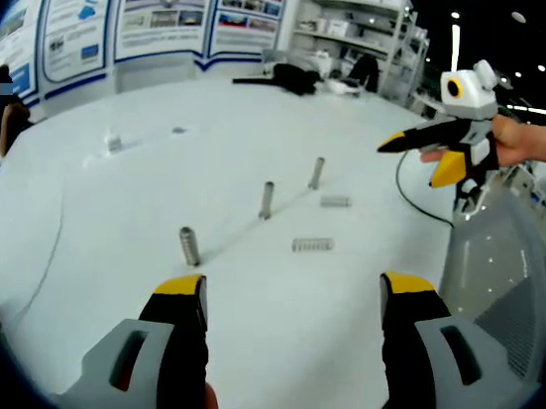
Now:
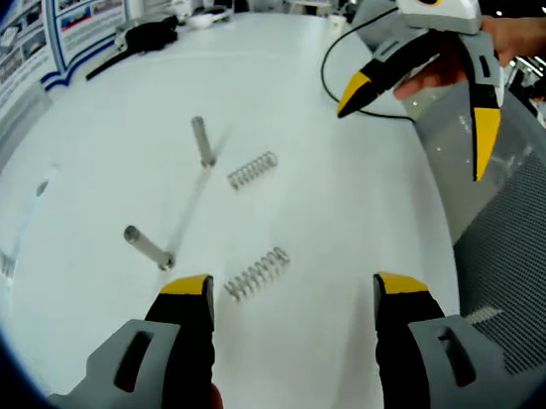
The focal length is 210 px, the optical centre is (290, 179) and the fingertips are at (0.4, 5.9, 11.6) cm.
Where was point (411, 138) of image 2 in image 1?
[444, 238]
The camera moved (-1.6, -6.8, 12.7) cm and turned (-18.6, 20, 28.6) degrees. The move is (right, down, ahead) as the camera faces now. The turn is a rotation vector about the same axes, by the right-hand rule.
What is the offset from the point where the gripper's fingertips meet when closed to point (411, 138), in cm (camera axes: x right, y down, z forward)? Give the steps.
Same point in image 1: (444, 238)
Lens distortion: too large to triangulate
Depth ≈ 27.6 cm
Right of the camera ≈ 18.4 cm
Down from the camera ≈ -6.2 cm
From the fingertips = (right, down, depth) - fingertips = (18.4, -6.2, 27.6) - (0.4, 5.9, 11.6) = (18.0, -12.1, 16.0) cm
Between the fingers? no
